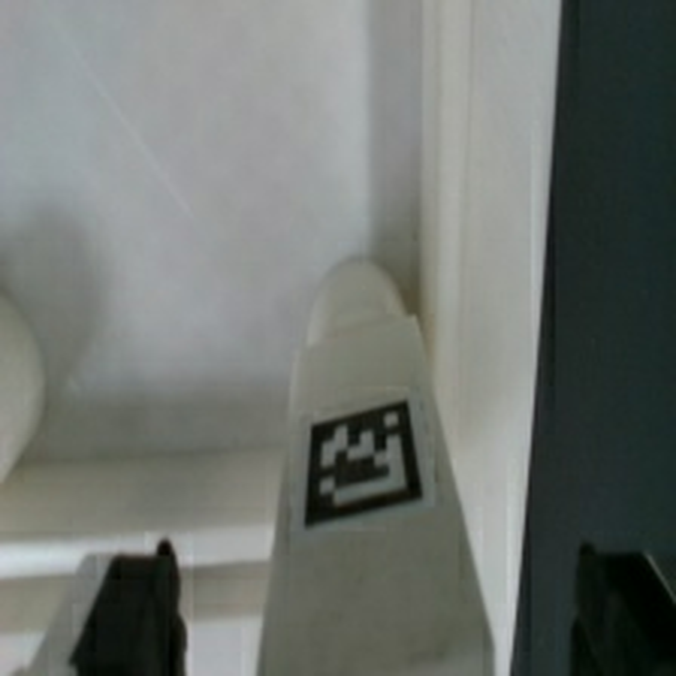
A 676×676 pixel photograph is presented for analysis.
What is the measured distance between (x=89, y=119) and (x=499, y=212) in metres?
0.114

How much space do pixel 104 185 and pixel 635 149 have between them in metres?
0.160

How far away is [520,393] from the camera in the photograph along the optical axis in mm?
129

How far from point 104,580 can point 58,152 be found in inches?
3.59

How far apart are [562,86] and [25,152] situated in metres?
0.157

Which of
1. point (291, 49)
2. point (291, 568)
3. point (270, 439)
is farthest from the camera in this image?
point (270, 439)

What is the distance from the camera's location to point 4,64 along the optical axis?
0.132m

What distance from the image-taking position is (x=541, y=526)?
6.82 inches

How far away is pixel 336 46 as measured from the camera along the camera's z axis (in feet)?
0.442

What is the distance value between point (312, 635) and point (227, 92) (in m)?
0.096

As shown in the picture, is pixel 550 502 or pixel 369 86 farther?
pixel 550 502

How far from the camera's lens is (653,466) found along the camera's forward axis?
170mm

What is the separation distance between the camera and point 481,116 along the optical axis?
0.114 m

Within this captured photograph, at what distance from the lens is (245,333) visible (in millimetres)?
151

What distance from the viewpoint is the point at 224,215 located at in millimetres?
143

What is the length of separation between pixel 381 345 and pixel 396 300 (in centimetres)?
2.9

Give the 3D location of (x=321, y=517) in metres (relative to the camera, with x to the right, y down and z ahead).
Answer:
(-0.004, 0.018, 0.083)

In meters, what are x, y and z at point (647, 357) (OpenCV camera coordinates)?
(0.103, 0.005, 0.161)

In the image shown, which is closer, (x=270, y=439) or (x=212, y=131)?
(x=212, y=131)

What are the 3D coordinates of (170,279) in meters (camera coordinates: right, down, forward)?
(-0.053, -0.009, 0.146)

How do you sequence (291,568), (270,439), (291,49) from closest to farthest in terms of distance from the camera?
1. (291,568)
2. (291,49)
3. (270,439)

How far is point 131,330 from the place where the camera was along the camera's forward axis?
5.87 inches

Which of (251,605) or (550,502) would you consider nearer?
(251,605)
